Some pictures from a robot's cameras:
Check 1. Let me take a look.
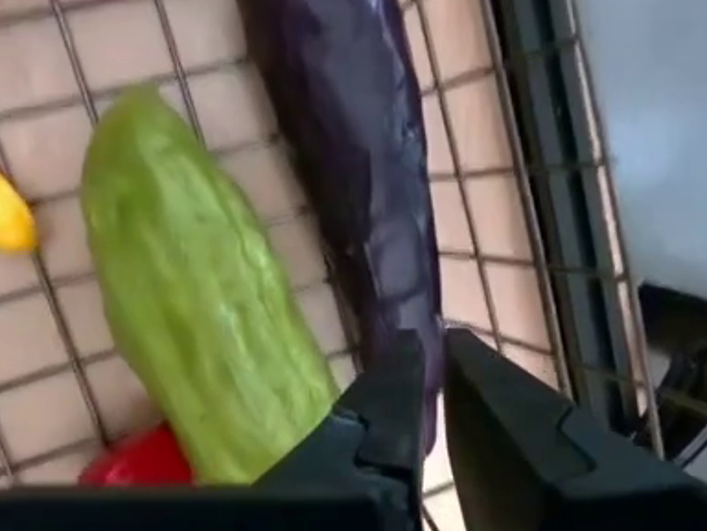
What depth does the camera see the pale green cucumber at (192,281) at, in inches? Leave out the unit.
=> 5.9
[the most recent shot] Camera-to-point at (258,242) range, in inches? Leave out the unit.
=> 6.2
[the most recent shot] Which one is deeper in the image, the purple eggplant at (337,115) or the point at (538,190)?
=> point at (538,190)
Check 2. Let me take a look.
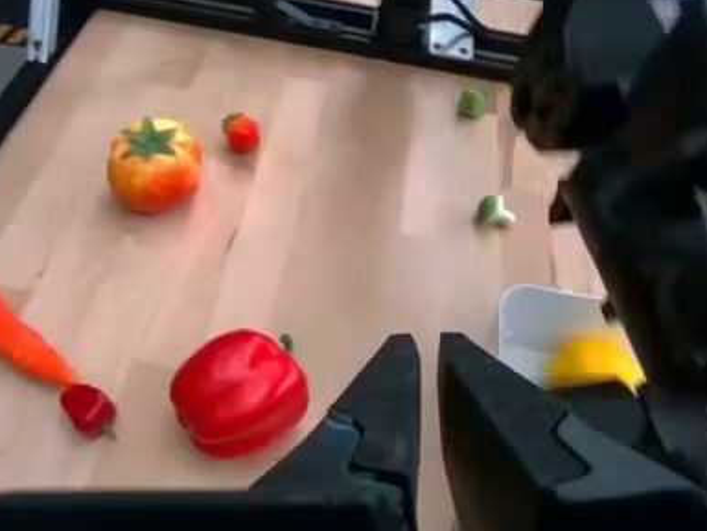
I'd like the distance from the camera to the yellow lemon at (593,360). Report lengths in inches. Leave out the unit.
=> 17.2
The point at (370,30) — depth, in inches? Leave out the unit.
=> 27.8
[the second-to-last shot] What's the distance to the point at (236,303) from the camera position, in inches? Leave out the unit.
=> 6.0
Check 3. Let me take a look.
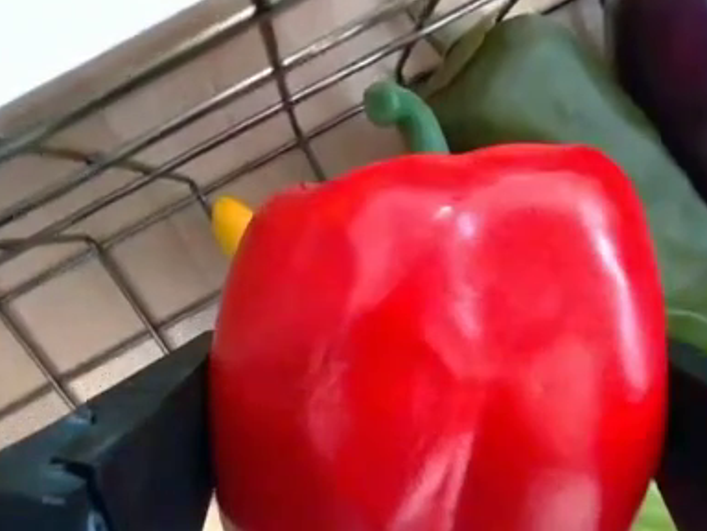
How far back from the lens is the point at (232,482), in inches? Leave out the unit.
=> 3.2
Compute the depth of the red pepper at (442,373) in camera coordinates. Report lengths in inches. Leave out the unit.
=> 2.8
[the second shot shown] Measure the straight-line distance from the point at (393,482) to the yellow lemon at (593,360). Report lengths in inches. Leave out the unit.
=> 16.4
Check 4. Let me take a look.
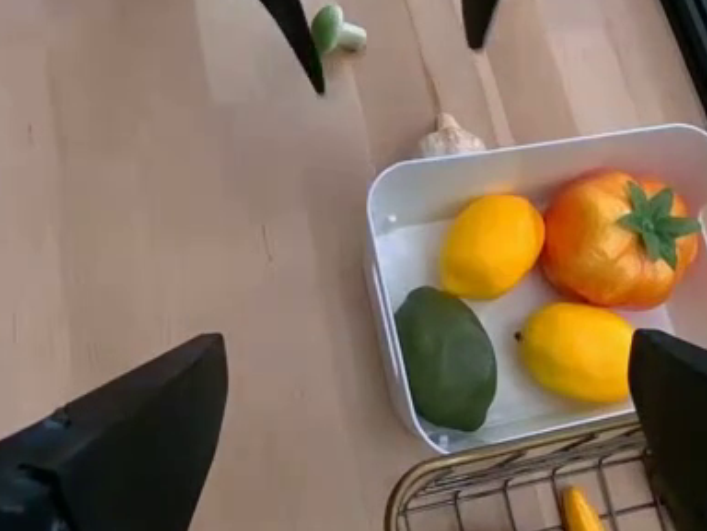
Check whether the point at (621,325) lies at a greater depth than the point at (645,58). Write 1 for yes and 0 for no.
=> 0
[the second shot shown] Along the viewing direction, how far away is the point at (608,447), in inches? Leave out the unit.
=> 2.6
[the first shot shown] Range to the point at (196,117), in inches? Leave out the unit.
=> 7.5
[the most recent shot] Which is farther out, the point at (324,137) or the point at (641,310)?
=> point at (324,137)
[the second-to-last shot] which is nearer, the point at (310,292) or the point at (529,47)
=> point at (310,292)
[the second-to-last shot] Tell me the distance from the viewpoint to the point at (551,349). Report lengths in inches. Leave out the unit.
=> 2.9
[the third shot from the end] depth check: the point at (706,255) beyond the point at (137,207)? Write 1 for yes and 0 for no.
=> 0
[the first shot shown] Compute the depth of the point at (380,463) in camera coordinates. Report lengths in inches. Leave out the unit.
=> 2.5
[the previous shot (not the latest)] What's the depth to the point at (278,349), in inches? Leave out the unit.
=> 3.0
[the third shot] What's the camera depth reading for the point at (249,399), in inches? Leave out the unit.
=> 3.1
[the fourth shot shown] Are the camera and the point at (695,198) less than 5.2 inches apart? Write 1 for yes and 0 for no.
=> 0
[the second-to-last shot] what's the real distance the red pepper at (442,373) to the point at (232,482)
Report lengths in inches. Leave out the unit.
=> 1.3
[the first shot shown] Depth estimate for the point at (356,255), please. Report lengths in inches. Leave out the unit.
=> 6.8
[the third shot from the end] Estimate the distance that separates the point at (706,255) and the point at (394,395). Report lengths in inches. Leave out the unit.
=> 7.5
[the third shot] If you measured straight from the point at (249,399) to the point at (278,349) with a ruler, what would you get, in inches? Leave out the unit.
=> 0.3
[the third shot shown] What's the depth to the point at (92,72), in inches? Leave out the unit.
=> 3.5
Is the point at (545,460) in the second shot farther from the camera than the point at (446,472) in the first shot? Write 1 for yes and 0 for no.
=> 0
